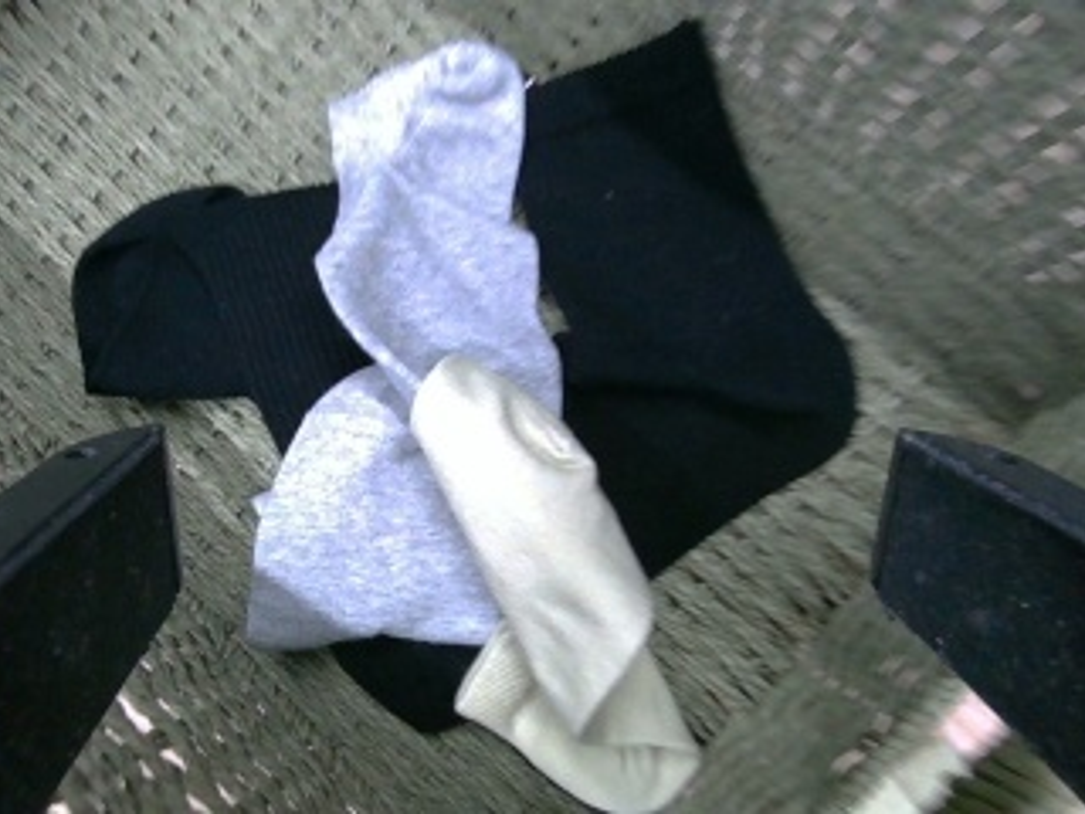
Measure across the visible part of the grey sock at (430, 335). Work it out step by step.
Real size ≈ 18.6 cm
Edges: (375, 632), (485, 46)
Size in the image = √((485 - 375)² + (632 - 46)²) = 596 px
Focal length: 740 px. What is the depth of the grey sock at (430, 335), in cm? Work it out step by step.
Depth = focal length × real size / size in the image = 740 × 18.6 / 596 = 23.1 cm
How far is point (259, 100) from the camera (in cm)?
27.0
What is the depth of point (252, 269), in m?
0.241
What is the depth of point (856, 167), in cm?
23.0
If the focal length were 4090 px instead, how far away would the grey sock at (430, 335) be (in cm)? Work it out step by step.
Depth = focal length × real size / size in the image = 4090 × 18.6 / 596 = 127.6 cm
